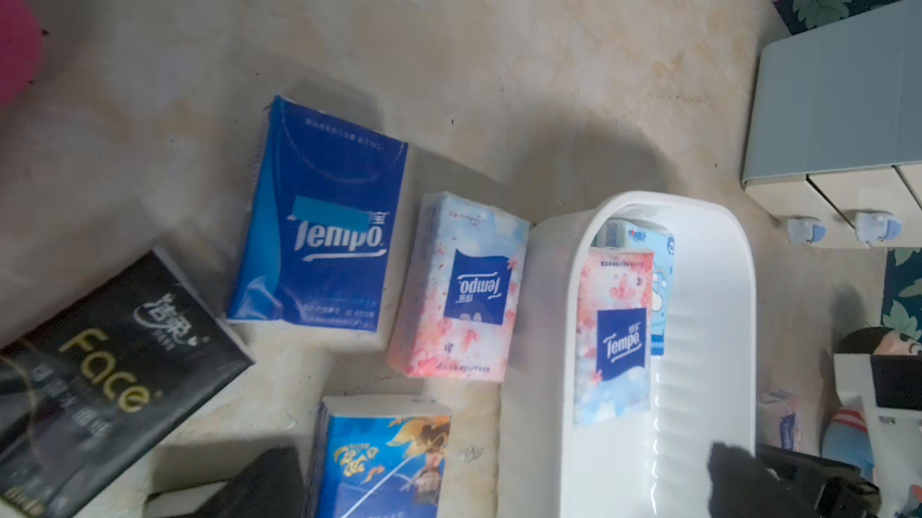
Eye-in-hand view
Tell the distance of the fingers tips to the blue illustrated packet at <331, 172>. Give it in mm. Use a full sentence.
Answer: Measured at the fingertips, my distance to the blue illustrated packet at <331, 172> is 114 mm.
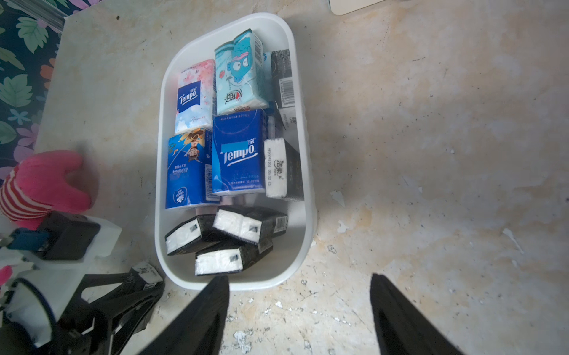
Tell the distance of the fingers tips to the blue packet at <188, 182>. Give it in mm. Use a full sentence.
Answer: Measured at the fingertips, my distance to the blue packet at <188, 182> is 148 mm.
